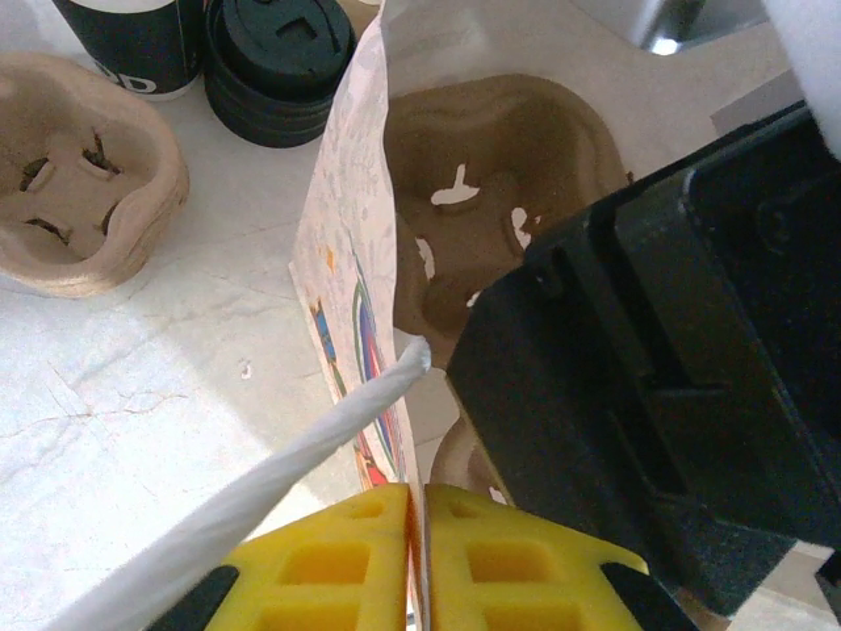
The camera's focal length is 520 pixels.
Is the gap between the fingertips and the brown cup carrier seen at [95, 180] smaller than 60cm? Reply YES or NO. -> YES
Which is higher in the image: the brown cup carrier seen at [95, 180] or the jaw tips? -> the brown cup carrier seen at [95, 180]
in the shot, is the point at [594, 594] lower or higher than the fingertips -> lower
